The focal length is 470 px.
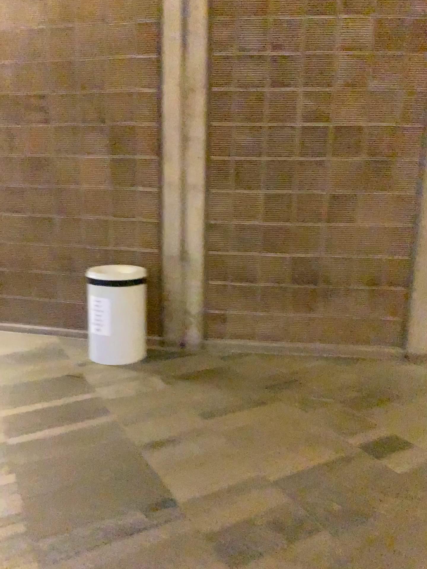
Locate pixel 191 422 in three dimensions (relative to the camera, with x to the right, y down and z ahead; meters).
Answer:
(-0.12, 0.84, 2.76)

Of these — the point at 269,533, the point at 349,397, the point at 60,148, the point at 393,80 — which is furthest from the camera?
the point at 60,148

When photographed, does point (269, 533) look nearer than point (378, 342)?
Yes

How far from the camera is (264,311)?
13.1 feet

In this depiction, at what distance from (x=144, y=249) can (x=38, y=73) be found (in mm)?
1670

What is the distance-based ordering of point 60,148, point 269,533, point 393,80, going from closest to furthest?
point 269,533 < point 393,80 < point 60,148

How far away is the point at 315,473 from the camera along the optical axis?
2295mm

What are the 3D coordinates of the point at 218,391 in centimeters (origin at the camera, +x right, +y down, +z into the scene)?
(4, 76, 319)

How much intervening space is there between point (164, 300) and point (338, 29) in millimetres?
2490

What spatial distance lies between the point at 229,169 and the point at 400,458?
2396 mm

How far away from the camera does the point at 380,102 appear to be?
362 centimetres

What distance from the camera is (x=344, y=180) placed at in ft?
12.3

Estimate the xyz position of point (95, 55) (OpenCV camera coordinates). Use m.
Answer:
(-0.92, -1.76, 3.75)

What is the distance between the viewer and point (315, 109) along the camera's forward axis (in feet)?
12.0

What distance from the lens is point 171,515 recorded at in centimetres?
198

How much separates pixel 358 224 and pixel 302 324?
0.94 meters

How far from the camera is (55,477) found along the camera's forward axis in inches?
87.5

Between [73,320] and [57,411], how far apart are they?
4.95 ft

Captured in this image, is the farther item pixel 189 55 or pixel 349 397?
pixel 189 55

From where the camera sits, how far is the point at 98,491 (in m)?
2.13

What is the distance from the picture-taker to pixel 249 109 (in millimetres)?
3682

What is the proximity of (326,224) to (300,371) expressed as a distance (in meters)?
1.19

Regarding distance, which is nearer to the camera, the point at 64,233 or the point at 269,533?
the point at 269,533
